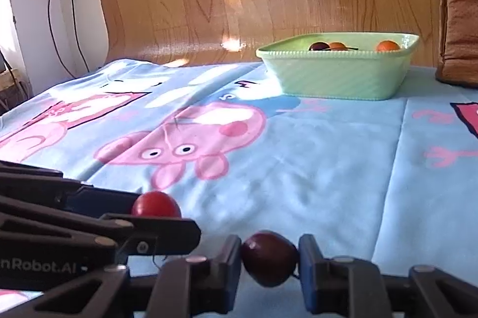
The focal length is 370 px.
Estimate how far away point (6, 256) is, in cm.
9.1
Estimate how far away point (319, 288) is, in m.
0.093
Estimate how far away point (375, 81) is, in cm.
35.9
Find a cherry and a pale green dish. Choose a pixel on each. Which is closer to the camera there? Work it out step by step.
Cherry: at (153, 204), depth ≈ 18.8 cm
Pale green dish: at (363, 74), depth ≈ 35.7 cm
Depths: 18.8 < 35.7
Answer: cherry
